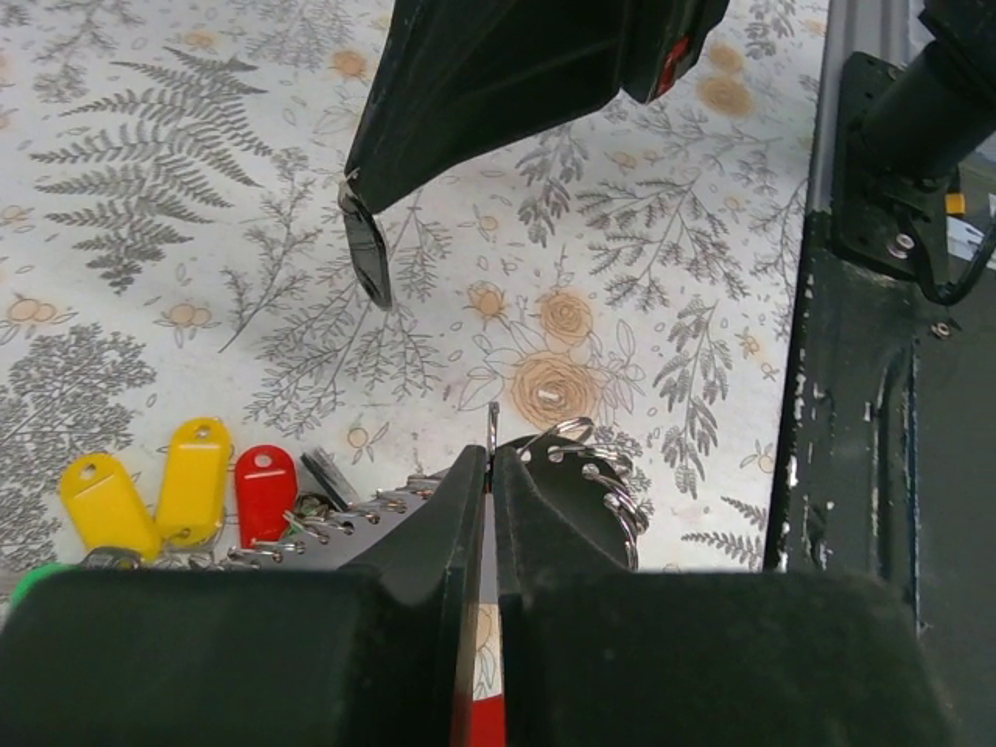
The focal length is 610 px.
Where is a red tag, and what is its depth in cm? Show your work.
Position in the image: (265, 470)
Endpoints: (237, 496), (296, 496)
Apparent size = 296 - 237 = 59 px
Actual size ≈ 2.1 cm
Depth = focal length × actual size / apparent size = 610 × 2.1 / 59 = 21.7 cm
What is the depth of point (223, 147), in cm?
29.8
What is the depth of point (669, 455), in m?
0.268
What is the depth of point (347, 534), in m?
0.172
